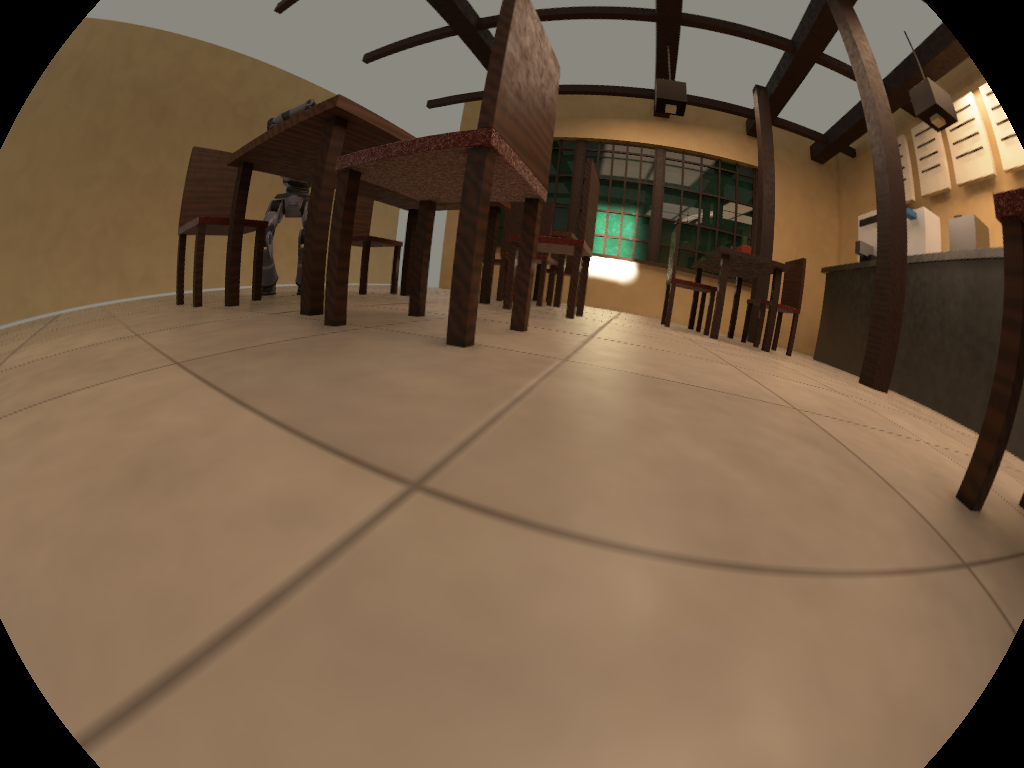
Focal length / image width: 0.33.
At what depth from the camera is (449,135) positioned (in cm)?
55.6

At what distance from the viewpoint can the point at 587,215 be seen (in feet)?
5.554

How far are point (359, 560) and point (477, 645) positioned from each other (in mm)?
69

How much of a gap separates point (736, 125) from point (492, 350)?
21.765 ft

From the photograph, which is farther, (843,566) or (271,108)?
(271,108)

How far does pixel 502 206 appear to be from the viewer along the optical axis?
207.5cm

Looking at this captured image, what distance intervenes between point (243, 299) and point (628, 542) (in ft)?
7.466

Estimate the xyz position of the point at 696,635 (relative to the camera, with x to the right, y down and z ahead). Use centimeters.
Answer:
(8.1, 11.0, 10.4)

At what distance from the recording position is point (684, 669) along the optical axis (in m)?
0.088

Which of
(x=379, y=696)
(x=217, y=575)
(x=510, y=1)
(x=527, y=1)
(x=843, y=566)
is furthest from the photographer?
(x=527, y=1)

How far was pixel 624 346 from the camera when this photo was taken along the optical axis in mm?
993

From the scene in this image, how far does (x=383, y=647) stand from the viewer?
3.67 inches

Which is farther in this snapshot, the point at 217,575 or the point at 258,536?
the point at 258,536

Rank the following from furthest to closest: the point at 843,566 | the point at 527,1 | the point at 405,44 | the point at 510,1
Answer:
the point at 405,44
the point at 527,1
the point at 510,1
the point at 843,566

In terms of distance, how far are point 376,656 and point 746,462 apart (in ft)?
1.121

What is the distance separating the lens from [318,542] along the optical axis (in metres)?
0.138

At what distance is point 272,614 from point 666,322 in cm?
314.4

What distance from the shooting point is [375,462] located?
222 mm

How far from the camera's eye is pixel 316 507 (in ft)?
0.534

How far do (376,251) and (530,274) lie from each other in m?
7.851

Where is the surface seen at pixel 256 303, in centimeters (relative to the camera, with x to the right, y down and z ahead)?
(-126.9, -40.0, 132.0)

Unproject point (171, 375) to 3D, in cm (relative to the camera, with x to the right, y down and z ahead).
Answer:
(-47.1, -1.2, 30.0)

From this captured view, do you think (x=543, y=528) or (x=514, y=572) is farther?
(x=543, y=528)
